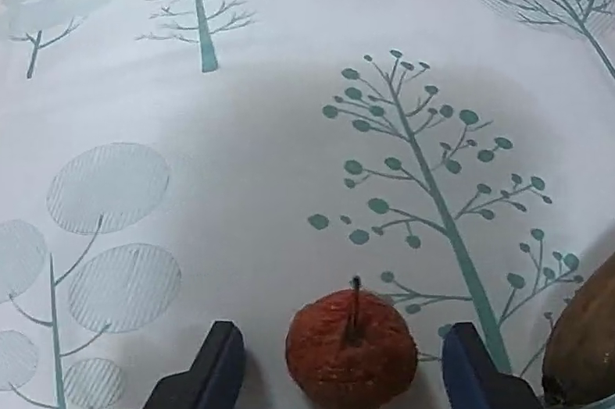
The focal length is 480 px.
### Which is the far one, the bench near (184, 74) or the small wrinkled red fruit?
Ranking the bench and the small wrinkled red fruit by depth, the farther comes out as the bench.

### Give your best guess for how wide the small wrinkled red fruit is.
The width across the small wrinkled red fruit works out to 1.1 in.

